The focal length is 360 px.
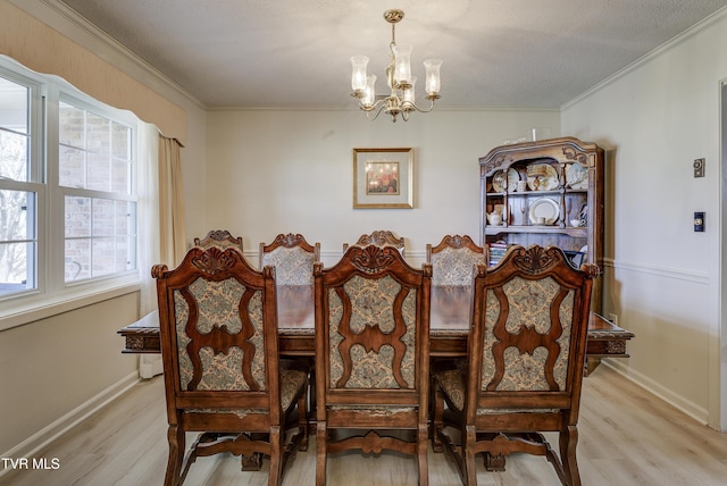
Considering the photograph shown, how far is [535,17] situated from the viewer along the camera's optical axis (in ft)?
6.98

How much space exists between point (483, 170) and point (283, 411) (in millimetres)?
2983

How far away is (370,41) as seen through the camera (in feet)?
7.90

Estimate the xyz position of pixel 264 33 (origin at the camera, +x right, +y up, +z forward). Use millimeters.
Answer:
(-643, 1356, 2311)

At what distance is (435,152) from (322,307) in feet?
9.41

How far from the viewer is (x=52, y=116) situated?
6.91 ft

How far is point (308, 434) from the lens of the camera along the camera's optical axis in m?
1.99

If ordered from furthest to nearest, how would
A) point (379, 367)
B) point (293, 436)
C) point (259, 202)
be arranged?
point (259, 202), point (293, 436), point (379, 367)

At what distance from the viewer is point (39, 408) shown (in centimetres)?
192

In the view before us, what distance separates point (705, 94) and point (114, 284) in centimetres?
415

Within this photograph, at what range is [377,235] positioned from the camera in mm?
3584

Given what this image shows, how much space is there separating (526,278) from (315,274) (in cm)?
83

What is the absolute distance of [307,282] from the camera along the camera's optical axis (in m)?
2.85

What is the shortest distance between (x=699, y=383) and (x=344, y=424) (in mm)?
2294

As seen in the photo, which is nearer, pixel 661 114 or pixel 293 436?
pixel 293 436

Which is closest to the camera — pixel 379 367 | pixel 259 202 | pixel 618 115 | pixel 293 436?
pixel 379 367

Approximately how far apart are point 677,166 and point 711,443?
1.70 meters

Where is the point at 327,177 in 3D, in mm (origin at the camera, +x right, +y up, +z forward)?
(-386, 704, 3850)

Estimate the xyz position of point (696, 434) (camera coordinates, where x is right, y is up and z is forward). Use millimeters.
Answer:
(1927, -1106, 2064)

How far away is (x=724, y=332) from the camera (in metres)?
2.10

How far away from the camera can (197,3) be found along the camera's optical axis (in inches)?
78.8

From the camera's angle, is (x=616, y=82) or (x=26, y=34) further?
(x=616, y=82)
